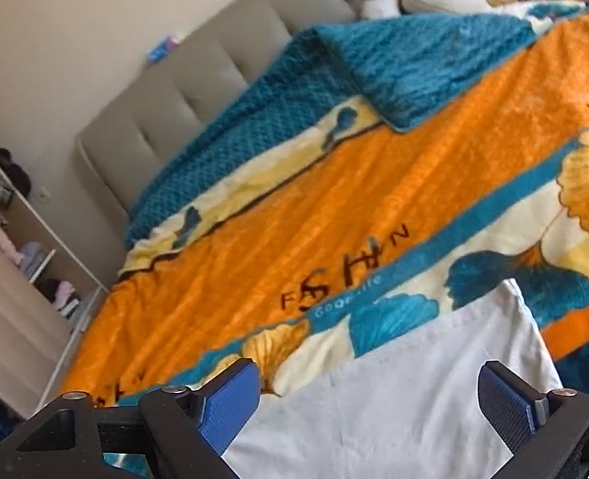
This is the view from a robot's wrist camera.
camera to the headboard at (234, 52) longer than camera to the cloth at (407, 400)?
Yes.
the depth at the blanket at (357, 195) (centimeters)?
Estimated at 93.3 centimeters.
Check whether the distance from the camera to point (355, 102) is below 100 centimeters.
No.
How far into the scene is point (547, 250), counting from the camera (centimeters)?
Somewhere near 45.2 centimeters.
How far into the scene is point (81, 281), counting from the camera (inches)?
Roughly 88.3 inches.
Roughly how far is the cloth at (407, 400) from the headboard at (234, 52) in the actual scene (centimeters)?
Roughly 156.5 centimeters in a straight line.
